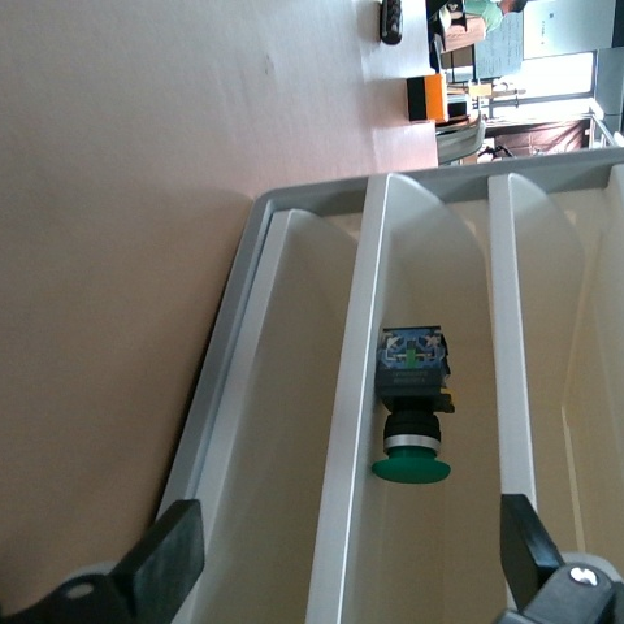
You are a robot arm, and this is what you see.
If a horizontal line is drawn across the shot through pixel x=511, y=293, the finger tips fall below it.
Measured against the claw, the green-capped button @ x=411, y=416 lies right.
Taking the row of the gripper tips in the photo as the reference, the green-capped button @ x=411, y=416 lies above it.
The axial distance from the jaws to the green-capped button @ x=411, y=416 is 82 millimeters.
